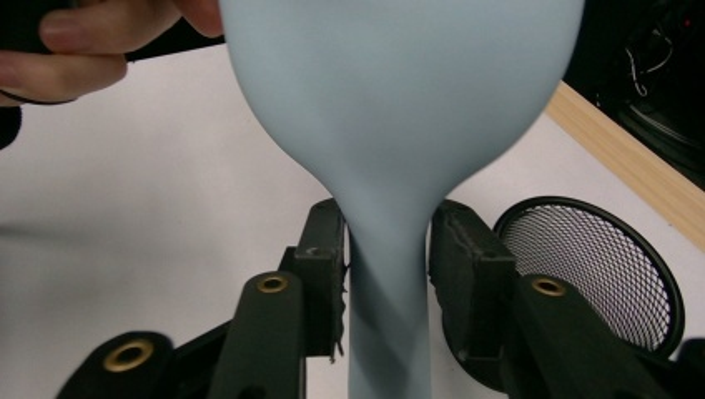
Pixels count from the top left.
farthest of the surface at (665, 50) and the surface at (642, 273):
the surface at (665, 50)
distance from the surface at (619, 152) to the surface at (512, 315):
0.420 meters
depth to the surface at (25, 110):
0.331 meters
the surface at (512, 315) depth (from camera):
0.066 meters
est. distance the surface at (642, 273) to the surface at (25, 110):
0.488 meters
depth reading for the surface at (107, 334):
0.233 meters
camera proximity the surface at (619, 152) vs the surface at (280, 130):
the surface at (280, 130)
